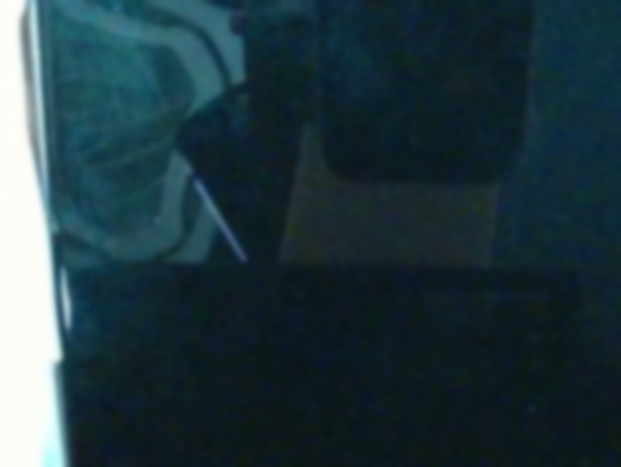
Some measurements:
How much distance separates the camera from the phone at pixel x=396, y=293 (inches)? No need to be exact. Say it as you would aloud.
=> Three inches.
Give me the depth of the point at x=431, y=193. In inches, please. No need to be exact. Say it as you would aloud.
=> Three inches.
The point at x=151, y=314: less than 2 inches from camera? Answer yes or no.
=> No.
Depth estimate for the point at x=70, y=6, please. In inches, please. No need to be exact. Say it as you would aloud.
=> Three inches.
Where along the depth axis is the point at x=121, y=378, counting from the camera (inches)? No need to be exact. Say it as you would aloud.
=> Three inches.
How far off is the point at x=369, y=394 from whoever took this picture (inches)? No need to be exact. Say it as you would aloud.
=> Three inches.
